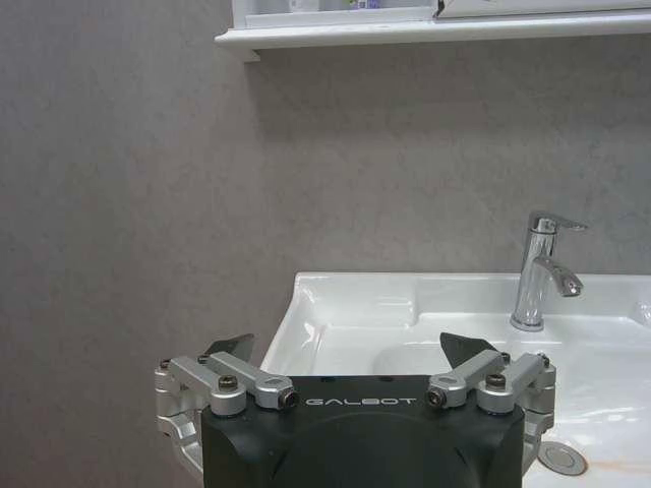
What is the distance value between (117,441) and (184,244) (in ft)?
1.68

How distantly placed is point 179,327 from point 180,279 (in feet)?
0.35

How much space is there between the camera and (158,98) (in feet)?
2.23

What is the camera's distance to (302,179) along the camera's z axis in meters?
0.69

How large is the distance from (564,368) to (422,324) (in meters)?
0.22

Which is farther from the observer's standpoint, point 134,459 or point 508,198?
point 134,459

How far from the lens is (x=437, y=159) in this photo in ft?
2.19

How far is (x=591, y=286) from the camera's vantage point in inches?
26.55

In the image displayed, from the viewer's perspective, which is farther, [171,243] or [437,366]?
[171,243]

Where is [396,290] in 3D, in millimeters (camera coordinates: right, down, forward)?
(120, 70, 701)

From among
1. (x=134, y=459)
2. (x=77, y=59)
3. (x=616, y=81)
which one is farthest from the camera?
(x=134, y=459)

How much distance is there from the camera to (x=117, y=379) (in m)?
0.85

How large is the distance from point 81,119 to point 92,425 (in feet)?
2.16

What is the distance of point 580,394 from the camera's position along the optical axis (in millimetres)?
604

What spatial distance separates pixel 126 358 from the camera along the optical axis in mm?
833

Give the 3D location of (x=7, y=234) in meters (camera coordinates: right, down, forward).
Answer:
(-0.628, -0.031, 0.780)

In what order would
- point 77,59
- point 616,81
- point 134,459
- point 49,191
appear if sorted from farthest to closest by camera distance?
point 134,459 > point 49,191 > point 77,59 > point 616,81

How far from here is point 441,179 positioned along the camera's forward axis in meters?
0.67

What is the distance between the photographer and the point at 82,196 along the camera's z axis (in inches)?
29.26

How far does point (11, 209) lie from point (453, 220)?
2.720 ft

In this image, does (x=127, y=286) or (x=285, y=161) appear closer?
(x=285, y=161)

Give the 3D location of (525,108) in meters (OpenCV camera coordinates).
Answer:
(0.315, -0.226, 0.632)

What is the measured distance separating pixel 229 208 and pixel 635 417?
714 mm
